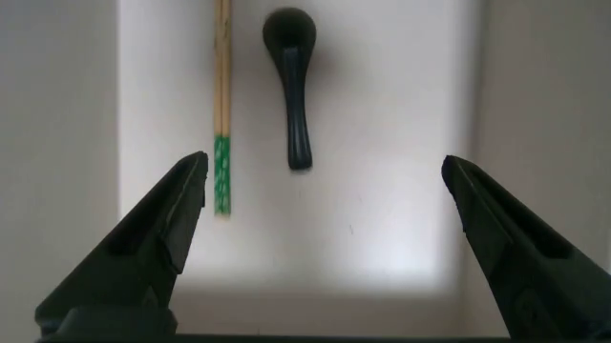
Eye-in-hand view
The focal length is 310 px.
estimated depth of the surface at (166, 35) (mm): 261
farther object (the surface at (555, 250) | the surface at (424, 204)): surface at (424, 204)
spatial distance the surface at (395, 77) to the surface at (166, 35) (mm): 197
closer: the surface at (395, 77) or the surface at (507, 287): surface at (507, 287)
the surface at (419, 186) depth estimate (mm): 285
